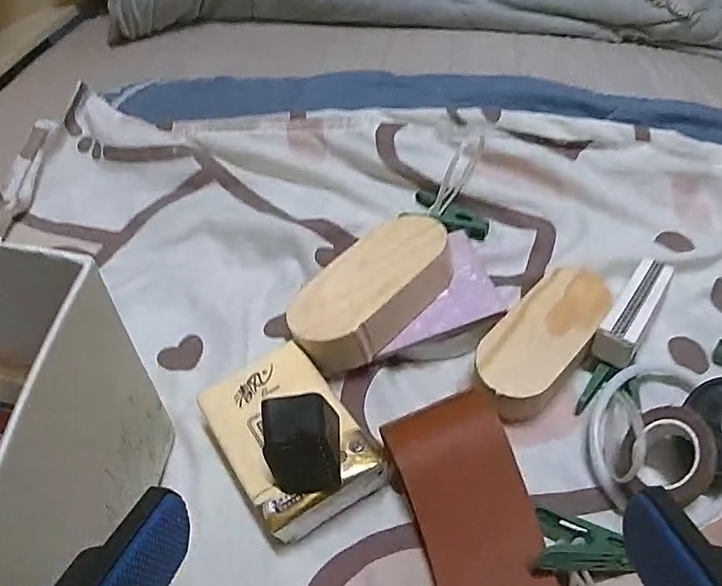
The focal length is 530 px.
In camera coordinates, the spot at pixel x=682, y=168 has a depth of 293 mm.
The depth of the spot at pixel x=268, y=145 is 337 mm.
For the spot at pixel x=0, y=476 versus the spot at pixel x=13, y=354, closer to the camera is the spot at pixel x=0, y=476.
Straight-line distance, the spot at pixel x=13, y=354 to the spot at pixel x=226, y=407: 110 mm.
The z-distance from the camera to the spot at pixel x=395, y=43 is 513 mm.
